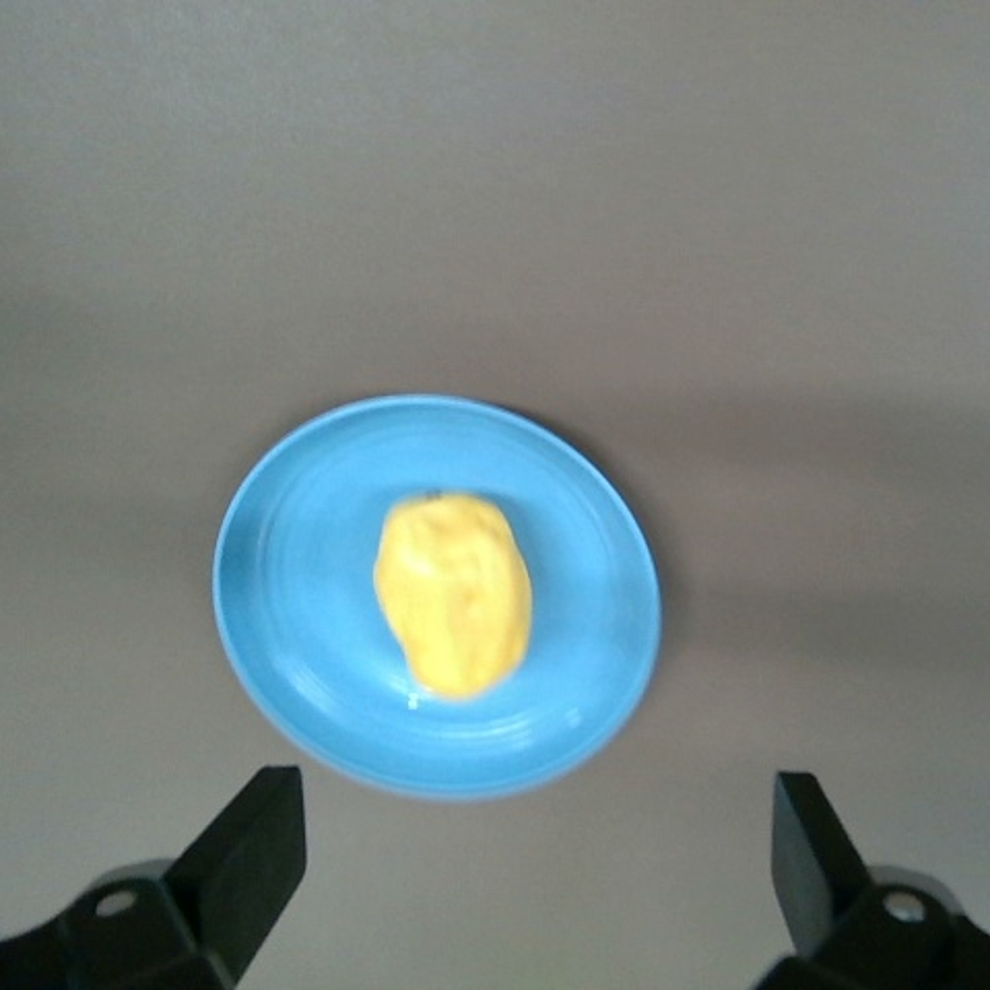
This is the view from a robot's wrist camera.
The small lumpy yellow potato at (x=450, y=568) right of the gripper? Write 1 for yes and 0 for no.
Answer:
0
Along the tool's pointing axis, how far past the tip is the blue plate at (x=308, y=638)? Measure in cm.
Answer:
Still 20.9 cm.
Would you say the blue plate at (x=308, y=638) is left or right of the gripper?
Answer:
Looks like left.
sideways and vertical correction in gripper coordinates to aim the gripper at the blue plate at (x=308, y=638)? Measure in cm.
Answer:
It's 12.4 cm to the left and 3.0 cm down in the gripper's frame.
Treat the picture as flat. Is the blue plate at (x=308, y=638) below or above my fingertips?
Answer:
In the picture, the blue plate at (x=308, y=638) is above the fingertips.
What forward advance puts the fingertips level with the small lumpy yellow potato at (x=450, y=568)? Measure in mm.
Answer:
Looks like 151 mm.
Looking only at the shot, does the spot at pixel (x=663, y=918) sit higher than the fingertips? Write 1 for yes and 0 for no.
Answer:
0.
